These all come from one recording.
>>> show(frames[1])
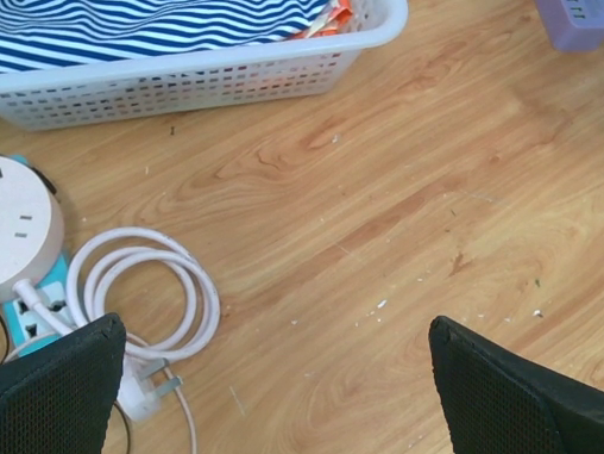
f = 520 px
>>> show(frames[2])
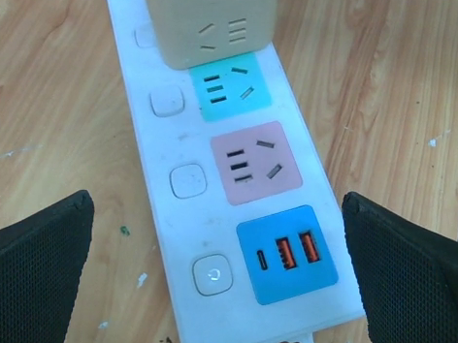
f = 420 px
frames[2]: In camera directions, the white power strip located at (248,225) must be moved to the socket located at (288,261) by 0.016 m right, 0.014 m down and 0.005 m back.
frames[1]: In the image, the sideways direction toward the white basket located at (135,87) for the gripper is left.
